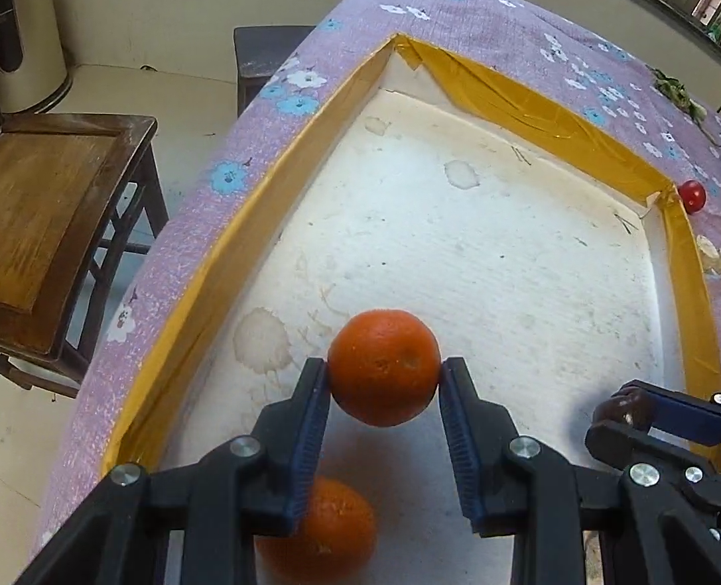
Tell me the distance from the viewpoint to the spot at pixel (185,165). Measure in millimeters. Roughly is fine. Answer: approximately 1167 mm
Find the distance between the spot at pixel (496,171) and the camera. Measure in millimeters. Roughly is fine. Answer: approximately 232 mm
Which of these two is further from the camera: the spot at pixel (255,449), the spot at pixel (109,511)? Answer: the spot at pixel (255,449)
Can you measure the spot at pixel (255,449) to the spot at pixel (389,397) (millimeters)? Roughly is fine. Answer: approximately 42 mm
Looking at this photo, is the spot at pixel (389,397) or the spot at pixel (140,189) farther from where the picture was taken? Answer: the spot at pixel (140,189)
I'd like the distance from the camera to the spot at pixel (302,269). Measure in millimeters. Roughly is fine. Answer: approximately 167 mm
